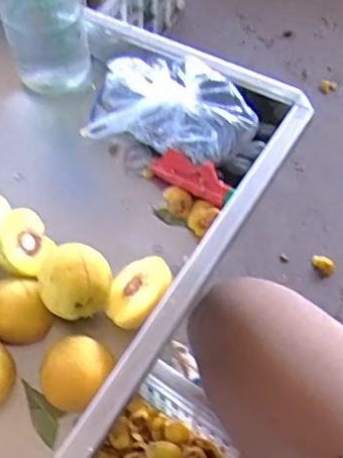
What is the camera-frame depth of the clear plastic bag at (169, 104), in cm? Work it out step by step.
Opposite edges: (101, 90), (258, 126)
True size across the line of sight: about 17.6 cm
Apparent size = sqrt((258 - 101)^2 + (126 - 90)^2) = 161 px
Focal length: about 560 px
Depth = focal length * true size / apparent size = 560 * 17.6 / 161 = 61.2 cm
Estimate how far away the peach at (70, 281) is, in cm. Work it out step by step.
Opposite edges: (73, 242), (73, 321)
True size across the line of sight: about 6.9 cm
Apparent size = 321 - 242 = 79 px
Depth = focal length * true size / apparent size = 560 * 6.9 / 79 = 48.9 cm
